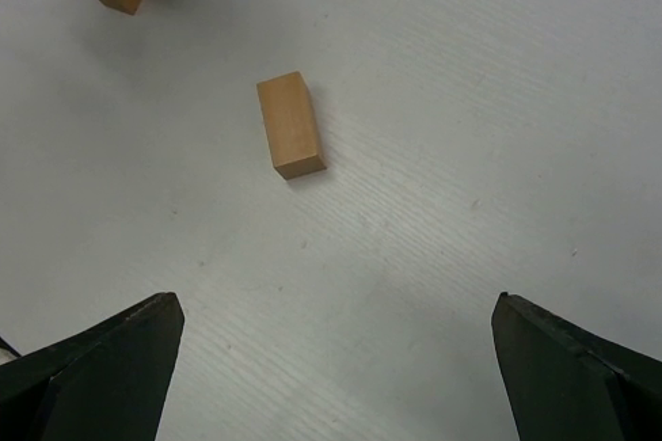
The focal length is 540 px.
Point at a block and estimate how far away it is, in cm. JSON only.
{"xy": [285, 98], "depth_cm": 28.3}
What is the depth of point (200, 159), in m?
0.313
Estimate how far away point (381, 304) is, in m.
0.278
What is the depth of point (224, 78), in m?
0.320
